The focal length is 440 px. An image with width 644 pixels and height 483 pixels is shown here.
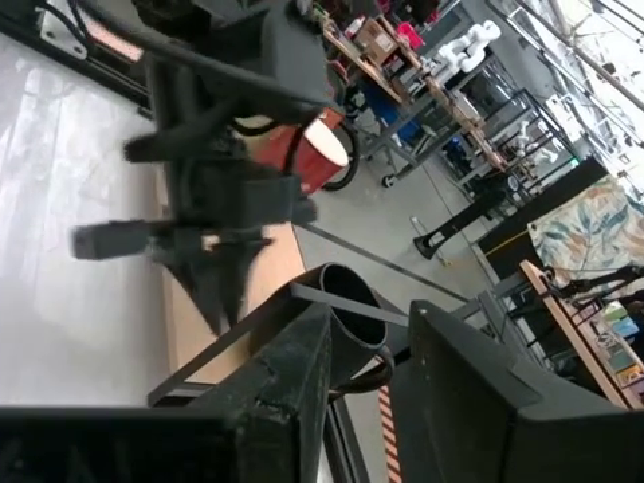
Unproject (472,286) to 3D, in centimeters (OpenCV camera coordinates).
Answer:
(150.5, 44.8, 430.7)

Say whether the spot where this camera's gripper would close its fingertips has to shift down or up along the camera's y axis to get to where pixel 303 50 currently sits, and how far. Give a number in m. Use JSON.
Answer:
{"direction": "up", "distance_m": 0.139}

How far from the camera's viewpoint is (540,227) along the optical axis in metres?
4.148

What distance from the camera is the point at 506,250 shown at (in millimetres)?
4424

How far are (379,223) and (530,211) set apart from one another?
1866mm

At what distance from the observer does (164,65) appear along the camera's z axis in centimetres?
29.4

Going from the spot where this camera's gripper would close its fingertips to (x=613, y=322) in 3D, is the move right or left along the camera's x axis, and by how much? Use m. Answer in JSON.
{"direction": "right", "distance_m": 1.620}

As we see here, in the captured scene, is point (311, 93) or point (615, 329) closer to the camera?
point (311, 93)

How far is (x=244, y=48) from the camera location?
0.263 meters

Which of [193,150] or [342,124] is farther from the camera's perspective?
[342,124]

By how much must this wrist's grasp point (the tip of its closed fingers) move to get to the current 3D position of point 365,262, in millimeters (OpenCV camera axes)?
(274, 117, 2733)

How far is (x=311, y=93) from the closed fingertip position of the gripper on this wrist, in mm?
197

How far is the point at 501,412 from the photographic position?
0.061 meters

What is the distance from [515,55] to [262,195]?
18.776 feet

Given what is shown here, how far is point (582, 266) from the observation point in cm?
375.8

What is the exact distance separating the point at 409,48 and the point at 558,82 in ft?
7.430

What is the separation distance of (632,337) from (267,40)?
2.981 meters

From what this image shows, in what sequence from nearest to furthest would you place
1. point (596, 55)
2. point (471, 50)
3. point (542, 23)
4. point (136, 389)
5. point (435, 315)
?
point (435, 315), point (136, 389), point (471, 50), point (596, 55), point (542, 23)

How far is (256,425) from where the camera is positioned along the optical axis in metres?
0.040

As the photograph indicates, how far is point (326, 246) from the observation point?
2578mm

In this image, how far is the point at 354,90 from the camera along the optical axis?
12.195 feet

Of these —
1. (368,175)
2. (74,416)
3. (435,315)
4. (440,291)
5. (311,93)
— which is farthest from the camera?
(368,175)

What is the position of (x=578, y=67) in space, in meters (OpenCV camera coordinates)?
(2.806, -1.897, 4.686)

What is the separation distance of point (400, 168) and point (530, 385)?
14.689 ft

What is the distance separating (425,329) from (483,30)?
3.633 m

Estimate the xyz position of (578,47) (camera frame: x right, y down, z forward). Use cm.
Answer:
(279.3, -210.7, 466.4)

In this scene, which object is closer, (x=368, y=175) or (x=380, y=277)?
(x=380, y=277)
